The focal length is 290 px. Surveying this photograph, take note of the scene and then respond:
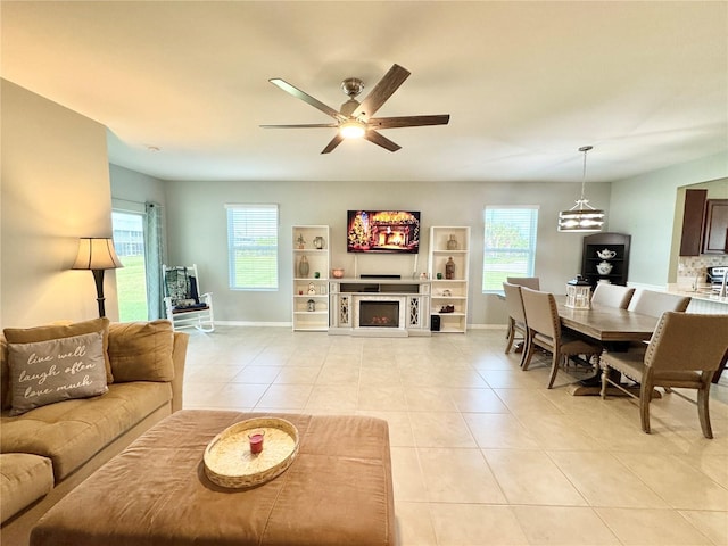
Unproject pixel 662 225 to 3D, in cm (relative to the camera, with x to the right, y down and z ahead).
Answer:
(408, -65, 402)

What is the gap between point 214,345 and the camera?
420cm

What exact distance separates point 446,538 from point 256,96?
2944 millimetres

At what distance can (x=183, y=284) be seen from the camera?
4723 mm

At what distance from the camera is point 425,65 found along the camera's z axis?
1799mm

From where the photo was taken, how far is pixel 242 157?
364 centimetres

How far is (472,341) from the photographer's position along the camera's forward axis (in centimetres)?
447

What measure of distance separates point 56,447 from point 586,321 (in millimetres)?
3706

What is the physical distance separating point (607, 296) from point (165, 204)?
262 inches

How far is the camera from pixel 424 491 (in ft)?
5.54

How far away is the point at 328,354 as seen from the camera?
3.88 m

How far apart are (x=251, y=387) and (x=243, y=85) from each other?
2.62m

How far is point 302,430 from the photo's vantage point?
4.84 feet

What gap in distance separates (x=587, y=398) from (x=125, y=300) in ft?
19.0

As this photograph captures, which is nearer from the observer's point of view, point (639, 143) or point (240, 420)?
point (240, 420)

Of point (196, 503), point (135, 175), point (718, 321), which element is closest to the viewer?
point (196, 503)

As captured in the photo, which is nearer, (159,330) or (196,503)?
(196,503)

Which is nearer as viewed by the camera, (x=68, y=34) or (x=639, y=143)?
(x=68, y=34)

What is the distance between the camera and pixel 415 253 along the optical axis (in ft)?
16.3

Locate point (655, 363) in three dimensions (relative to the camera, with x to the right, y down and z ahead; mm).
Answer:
(2157, 668, 2176)

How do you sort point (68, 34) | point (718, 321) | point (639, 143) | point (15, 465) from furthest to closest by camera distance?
point (639, 143) → point (718, 321) → point (68, 34) → point (15, 465)

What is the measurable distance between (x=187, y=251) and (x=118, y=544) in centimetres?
488

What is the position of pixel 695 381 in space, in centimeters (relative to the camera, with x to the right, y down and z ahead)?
(248, 81, 220)
